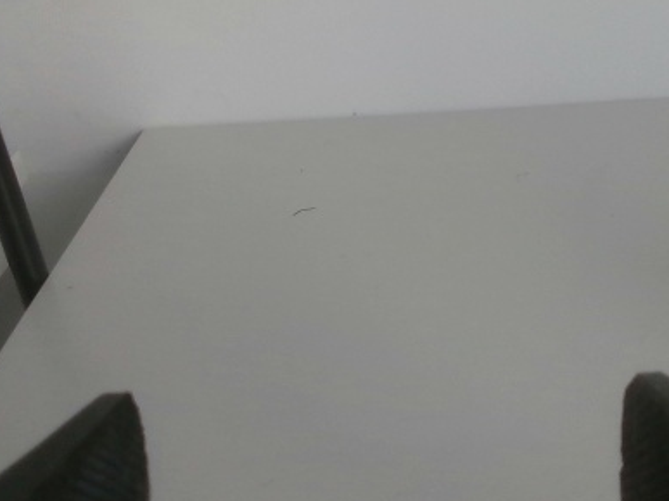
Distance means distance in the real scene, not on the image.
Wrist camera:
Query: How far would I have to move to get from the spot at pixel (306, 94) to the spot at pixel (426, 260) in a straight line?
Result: That's roughly 0.239 meters.
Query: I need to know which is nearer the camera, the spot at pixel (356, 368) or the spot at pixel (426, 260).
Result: The nearer one is the spot at pixel (356, 368).
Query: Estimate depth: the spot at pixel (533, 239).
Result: It's roughly 0.458 meters from the lens.
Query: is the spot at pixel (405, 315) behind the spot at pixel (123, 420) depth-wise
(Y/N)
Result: Y
